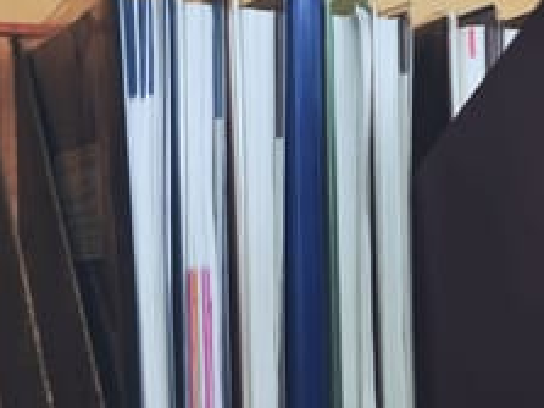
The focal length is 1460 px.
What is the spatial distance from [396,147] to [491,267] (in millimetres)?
100

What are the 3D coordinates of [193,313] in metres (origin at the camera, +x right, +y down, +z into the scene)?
(-0.04, 0.06, 0.80)

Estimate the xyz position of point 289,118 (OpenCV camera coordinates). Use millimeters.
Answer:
(10, -49, 839)

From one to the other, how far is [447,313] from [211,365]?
0.47ft

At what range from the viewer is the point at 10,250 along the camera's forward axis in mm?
857

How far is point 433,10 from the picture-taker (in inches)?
45.2

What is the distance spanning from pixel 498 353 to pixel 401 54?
0.63ft

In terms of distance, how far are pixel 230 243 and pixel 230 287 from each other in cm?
2

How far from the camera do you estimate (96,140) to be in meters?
0.84

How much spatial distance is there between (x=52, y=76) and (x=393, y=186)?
23 centimetres

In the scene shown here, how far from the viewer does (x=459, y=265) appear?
32.9 inches

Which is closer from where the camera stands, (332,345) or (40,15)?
(332,345)

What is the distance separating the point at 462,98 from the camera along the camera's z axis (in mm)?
893

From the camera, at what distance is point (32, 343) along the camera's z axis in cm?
82

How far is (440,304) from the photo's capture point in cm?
85

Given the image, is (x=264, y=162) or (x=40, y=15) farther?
(x=40, y=15)

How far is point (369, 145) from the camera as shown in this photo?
33.7 inches

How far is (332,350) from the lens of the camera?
0.83 meters

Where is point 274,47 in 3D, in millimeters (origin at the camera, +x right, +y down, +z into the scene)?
(2, -89, 842)

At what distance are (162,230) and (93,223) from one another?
64mm
